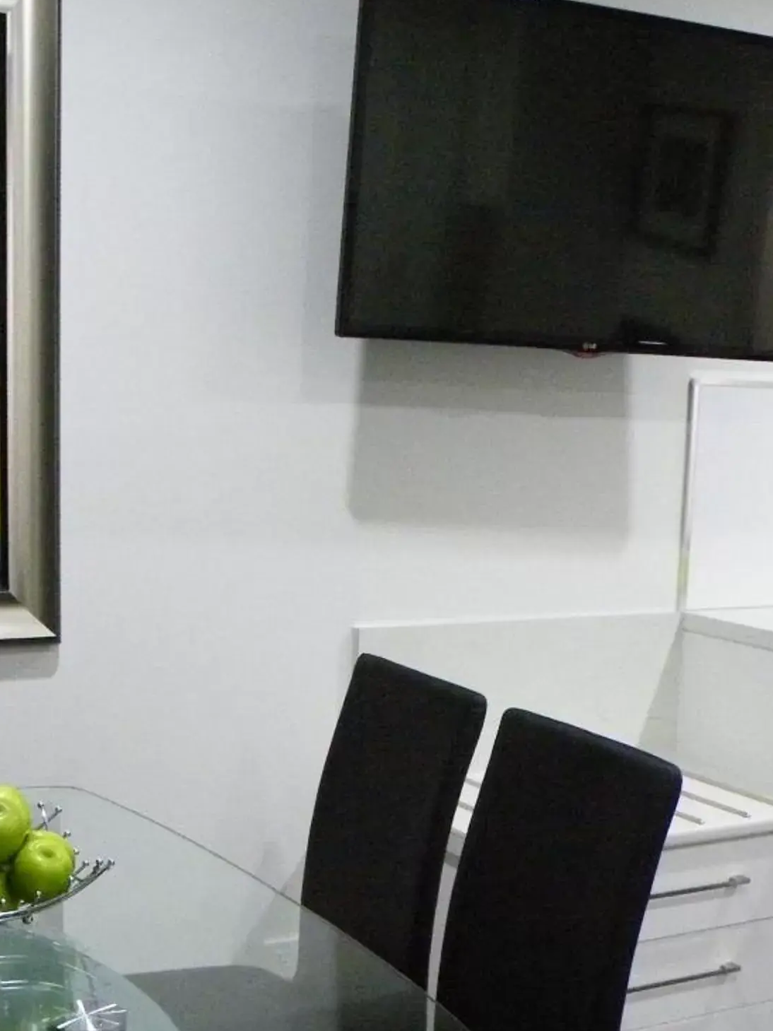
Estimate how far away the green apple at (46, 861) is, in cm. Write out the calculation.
Edge pixels: (42, 829), (42, 900)
Real size: about 8.5 cm
Size in pixels = 900 - 829 = 71 px
Focal length: about 1630 px
Depth = focal length * real size / size in pixels = 1630 * 8.5 / 71 = 195.1 cm
